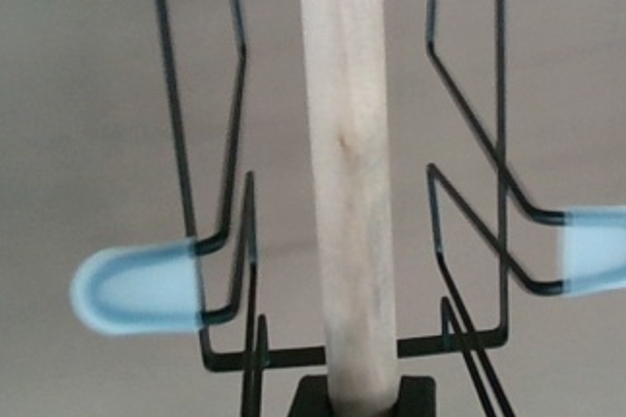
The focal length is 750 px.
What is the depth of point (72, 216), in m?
0.496
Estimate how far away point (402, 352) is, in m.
0.490
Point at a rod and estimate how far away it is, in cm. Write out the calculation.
Location: (336, 49)
Edges: (309, 127), (387, 123)
Apparent size = sqrt((387 - 309)^2 + (127 - 123)^2) = 78 px
Actual size ≈ 1.3 cm
Distance from the camera = focal length * actual size / apparent size = 750 * 1.3 / 78 = 12.5 cm
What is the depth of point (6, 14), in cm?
43.9
